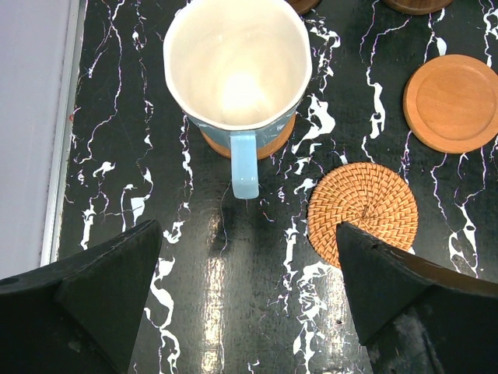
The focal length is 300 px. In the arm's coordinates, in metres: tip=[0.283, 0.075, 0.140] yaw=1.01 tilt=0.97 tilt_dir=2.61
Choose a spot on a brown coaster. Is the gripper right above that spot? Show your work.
Brown coaster: pixel (366, 195)
Where the gripper would land: (254, 225)
Error right in the picture ≈ 0.098 m
Error up in the picture ≈ 0.028 m
Picture right, in the arm's axes = (cos(yaw), sin(yaw)) = (cos(1.01), sin(1.01)) = (0.532, 0.847)
Picture up, in the arm's axes = (-sin(yaw), cos(yaw)) = (-0.847, 0.532)
Move = error right × picture right + error up × picture up = 0.098 × (0.532, 0.847) + 0.028 × (-0.847, 0.532) = (0.028, 0.098) m
New position = tip + move = (0.283, 0.075) + (0.028, 0.098) = (0.311, 0.173) m
Distance to move = √(0.028² + 0.098²) = 0.102 m
Lined up (within 0.02 m)? 0.102 ≥ 0.02, so no
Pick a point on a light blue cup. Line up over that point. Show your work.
Light blue cup: pixel (237, 56)
Where the gripper would land: (254, 225)
Error right in the picture ≈ -0.013 m
Error up in the picture ≈ 0.129 m
Picture right, in the arm's axes = (cos(yaw), sin(yaw)) = (cos(1.01), sin(1.01)) = (0.532, 0.847)
Picture up, in the arm's axes = (-sin(yaw), cos(yaw)) = (-0.847, 0.532)
Move = error right × picture right + error up × picture up = -0.013 × (0.532, 0.847) + 0.129 × (-0.847, 0.532) = (-0.116, 0.058) m
New position = tip + move = (0.283, 0.075) + (-0.116, 0.058) = (0.167, 0.133) m
Distance to move = √((-0.116)² + 0.058²) = 0.130 m
Lined up before the move (within 0.02 m)? 0.130 ≥ 0.02, so no
